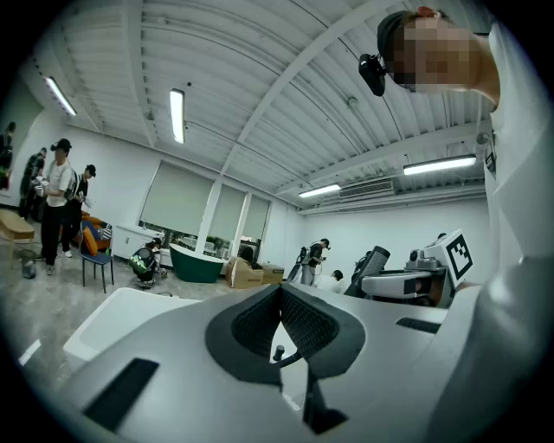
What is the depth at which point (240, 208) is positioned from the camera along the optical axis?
3715 millimetres

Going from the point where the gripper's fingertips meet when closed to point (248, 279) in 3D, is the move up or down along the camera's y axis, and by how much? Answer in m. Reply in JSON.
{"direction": "down", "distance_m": 1.272}

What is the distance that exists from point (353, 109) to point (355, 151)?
830 mm

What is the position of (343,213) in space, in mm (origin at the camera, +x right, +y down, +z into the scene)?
(1917, -259, 3649)

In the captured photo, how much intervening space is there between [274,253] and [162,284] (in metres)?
3.086

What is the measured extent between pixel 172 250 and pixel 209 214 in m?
1.321

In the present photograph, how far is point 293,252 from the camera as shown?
451.5 cm

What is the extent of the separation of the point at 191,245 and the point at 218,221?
93.9 centimetres

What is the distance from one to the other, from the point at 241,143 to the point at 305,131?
1074 millimetres

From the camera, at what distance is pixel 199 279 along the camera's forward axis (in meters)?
2.376

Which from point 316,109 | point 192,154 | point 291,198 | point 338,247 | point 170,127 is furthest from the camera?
point 291,198

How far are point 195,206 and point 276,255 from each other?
2805 mm

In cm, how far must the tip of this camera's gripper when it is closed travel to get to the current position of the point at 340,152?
252.1

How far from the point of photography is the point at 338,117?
134.6 centimetres

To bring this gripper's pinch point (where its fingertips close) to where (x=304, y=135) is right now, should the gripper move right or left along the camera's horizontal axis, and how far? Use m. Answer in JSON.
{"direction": "right", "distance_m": 0.395}

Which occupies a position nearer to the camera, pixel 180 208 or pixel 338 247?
pixel 180 208

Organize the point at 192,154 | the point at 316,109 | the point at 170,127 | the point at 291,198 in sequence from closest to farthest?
the point at 316,109 < the point at 170,127 < the point at 192,154 < the point at 291,198

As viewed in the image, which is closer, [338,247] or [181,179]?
[181,179]

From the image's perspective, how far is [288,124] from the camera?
65.09 inches

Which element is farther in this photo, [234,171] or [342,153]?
[234,171]

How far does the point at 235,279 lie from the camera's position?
266.9cm

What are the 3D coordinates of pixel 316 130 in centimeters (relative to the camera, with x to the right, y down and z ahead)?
(56.0, -136.5, 167.0)

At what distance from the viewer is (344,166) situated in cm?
212.2

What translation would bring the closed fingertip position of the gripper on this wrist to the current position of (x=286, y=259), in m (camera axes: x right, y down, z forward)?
(0.278, 1.220, 4.254)

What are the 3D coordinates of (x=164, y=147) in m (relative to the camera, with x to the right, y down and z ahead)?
(-2.638, -1.734, 2.225)

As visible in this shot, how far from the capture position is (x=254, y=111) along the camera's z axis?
137.7 cm

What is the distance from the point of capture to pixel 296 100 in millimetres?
1257
